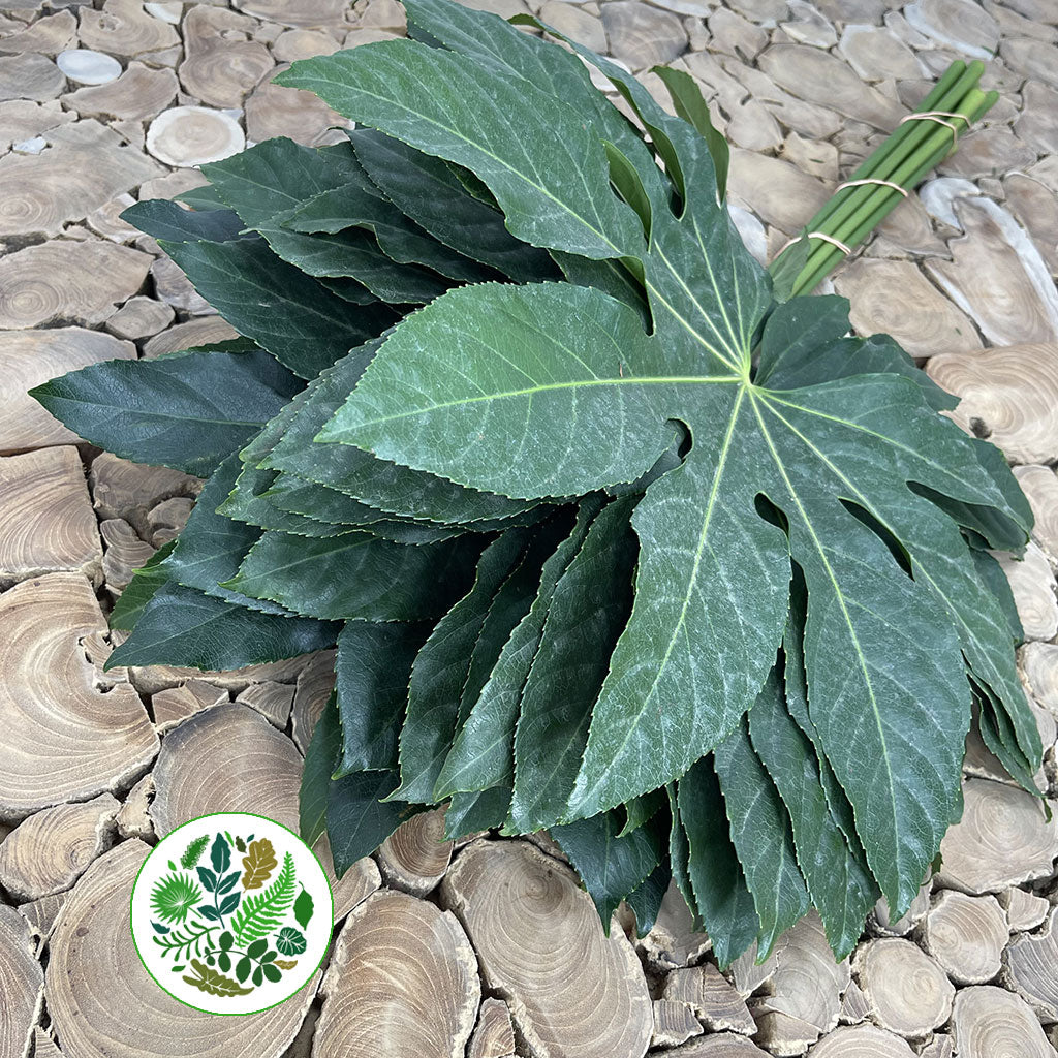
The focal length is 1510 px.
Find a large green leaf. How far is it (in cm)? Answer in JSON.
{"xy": [719, 538], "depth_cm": 52.5}
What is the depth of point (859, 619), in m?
0.555
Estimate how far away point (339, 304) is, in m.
0.605
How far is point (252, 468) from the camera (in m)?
0.522
